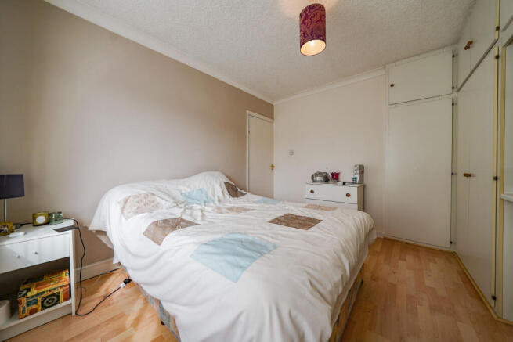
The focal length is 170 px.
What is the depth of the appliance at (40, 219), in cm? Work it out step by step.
Edges: (32, 218), (49, 218)
True size ~ 13.5 cm
Size in pixels = 49 - 32 = 17 px
Distance = focal length * true size / size in pixels = 170 * 13.5 / 17 = 135.0 cm
